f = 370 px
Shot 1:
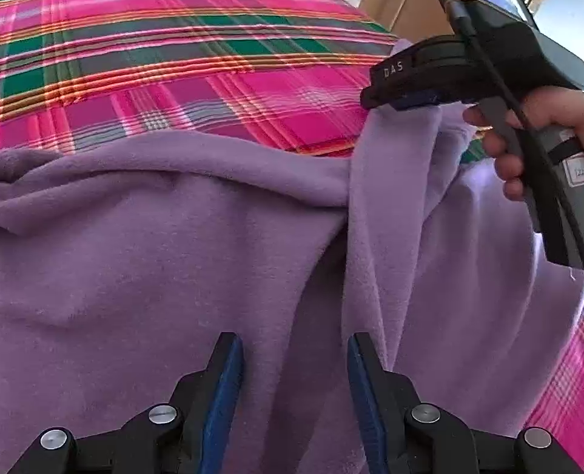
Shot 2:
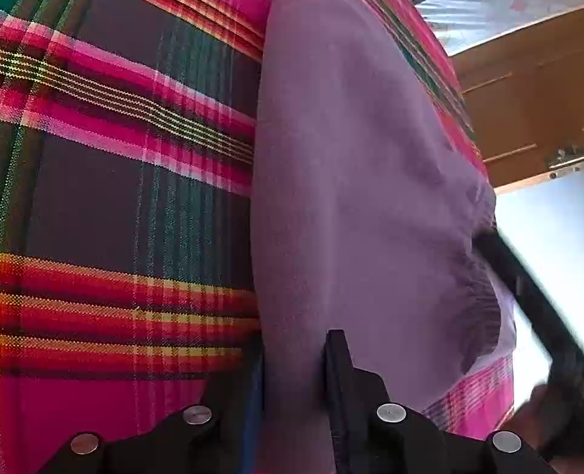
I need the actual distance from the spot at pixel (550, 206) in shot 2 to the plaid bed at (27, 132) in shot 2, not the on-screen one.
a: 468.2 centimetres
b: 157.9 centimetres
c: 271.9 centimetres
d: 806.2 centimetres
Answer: b
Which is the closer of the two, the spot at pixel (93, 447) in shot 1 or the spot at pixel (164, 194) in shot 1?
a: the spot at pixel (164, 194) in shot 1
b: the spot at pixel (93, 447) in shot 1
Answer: b
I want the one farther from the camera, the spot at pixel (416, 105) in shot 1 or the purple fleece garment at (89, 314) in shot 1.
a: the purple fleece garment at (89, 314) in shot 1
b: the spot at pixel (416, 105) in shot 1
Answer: b
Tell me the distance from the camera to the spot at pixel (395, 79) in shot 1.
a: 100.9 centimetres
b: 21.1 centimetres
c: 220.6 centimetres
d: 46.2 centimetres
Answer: b
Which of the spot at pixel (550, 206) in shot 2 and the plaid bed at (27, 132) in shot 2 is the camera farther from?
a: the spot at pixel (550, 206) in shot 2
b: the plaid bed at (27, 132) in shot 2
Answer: a
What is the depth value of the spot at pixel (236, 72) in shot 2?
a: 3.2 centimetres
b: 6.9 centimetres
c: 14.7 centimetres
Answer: c
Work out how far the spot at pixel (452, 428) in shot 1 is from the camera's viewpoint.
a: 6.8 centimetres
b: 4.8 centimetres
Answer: a
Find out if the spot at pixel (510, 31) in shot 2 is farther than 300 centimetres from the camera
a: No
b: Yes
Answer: a
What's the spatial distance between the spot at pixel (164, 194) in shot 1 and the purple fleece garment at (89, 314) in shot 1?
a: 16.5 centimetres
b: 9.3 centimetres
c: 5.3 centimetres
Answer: c
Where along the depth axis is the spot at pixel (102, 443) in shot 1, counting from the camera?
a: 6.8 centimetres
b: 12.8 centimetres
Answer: a
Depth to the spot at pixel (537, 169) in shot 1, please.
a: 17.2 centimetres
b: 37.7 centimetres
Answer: a
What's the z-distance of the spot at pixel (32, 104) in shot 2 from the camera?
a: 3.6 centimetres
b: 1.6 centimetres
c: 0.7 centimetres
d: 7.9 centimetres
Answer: d
